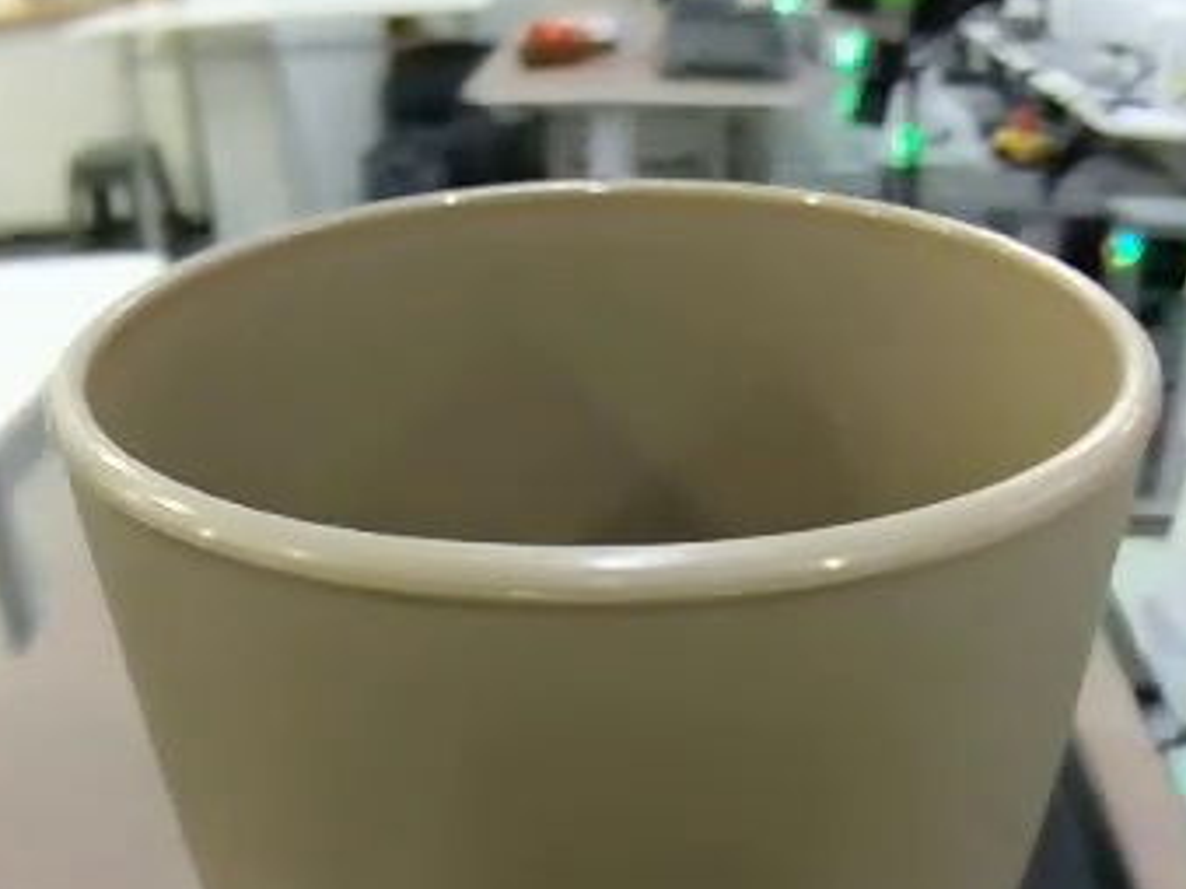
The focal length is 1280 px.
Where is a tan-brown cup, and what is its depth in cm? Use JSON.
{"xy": [404, 481], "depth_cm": 12.4}
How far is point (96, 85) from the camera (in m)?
3.795
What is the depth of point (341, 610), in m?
0.062
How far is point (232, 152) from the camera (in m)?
3.794
